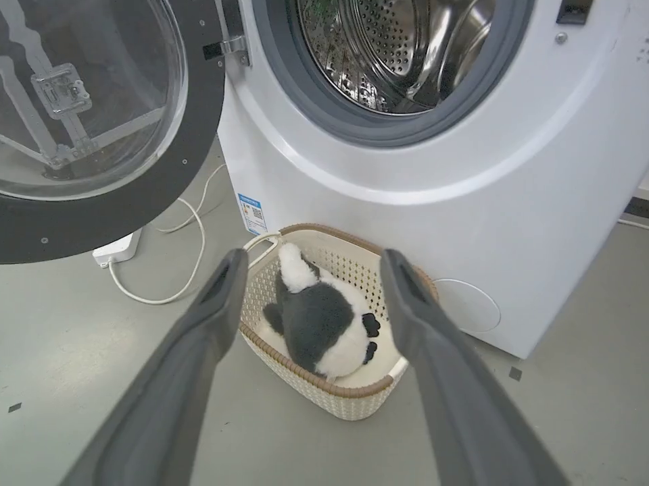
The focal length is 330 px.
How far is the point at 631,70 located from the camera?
0.260 m

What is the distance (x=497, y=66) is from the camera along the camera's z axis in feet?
1.072

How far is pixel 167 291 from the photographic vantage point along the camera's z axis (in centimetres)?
71.1

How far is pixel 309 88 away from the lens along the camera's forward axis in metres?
0.496

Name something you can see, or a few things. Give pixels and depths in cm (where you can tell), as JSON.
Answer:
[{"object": "steel drum", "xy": [401, 47], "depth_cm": 71.1}, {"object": "white power strip", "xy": [117, 248]}, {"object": "door", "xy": [44, 230]}]

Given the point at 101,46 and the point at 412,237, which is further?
the point at 412,237

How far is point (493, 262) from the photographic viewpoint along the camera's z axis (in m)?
0.443

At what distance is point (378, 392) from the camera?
0.386 m

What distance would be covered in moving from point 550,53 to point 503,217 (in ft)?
0.561

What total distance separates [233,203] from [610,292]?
88.5 centimetres

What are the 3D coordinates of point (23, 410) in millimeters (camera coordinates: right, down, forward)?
(-521, 291, 529)

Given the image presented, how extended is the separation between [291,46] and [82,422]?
0.681 meters

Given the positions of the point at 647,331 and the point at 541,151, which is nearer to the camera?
the point at 541,151

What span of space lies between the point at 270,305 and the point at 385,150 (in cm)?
34.4

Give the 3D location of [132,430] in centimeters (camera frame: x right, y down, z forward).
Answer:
(-3.5, 3.4, 5.8)

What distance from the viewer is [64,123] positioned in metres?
0.359

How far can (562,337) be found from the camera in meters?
0.583

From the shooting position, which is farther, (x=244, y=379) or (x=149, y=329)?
(x=149, y=329)
